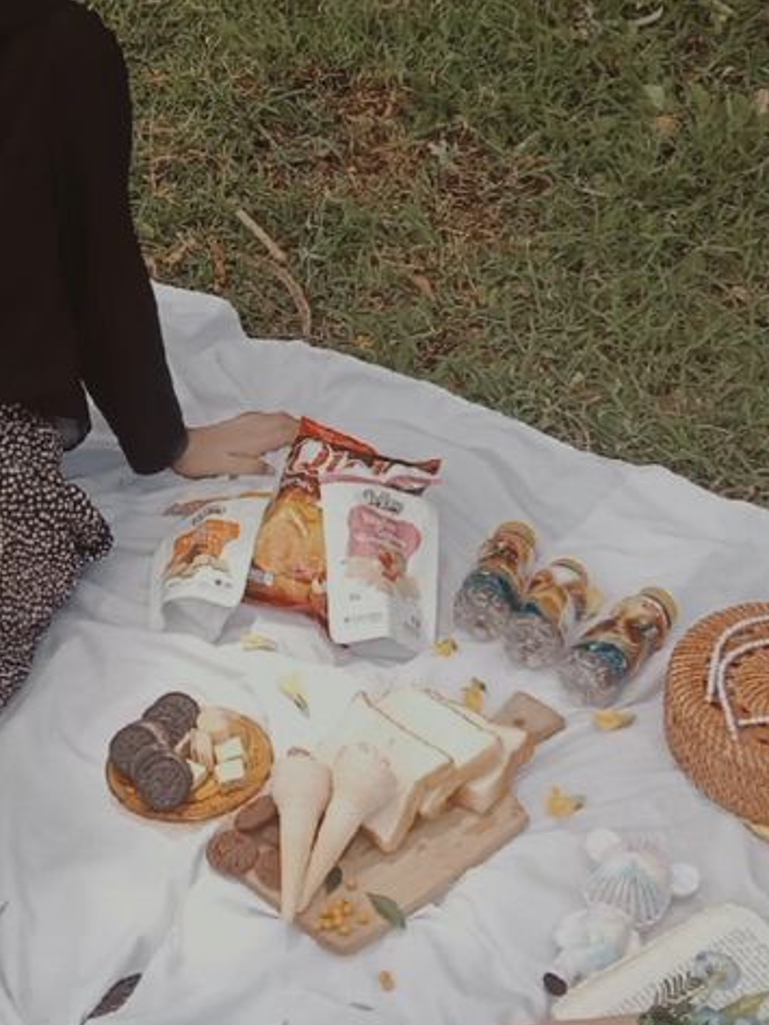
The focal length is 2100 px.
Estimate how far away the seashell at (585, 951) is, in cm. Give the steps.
Edges: (543, 984), (634, 928)
Actual size ~ 14.2 cm
Size in pixels = sqrt((634 - 543)**2 + (984 - 928)**2) = 107 px
Depth = focal length * actual size / size in pixels = 2100 * 14.2 / 107 = 278.7 cm
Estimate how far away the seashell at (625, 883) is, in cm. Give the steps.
Edges: (638, 841), (638, 932)
Actual size ~ 12.4 cm
Size in pixels = 932 - 841 = 91 px
Depth = focal length * actual size / size in pixels = 2100 * 12.4 / 91 = 286.2 cm
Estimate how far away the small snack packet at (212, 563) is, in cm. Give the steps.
Edges: (246, 485), (206, 639)
Actual size ~ 25.6 cm
Size in pixels = sqrt((246 - 206)**2 + (639 - 485)**2) = 159 px
Depth = focal length * actual size / size in pixels = 2100 * 25.6 / 159 = 338.1 cm
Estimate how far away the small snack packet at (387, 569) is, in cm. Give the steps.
Edges: (377, 483), (377, 656)
Actual size ~ 27.5 cm
Size in pixels = 656 - 483 = 173 px
Depth = focal length * actual size / size in pixels = 2100 * 27.5 / 173 = 333.8 cm
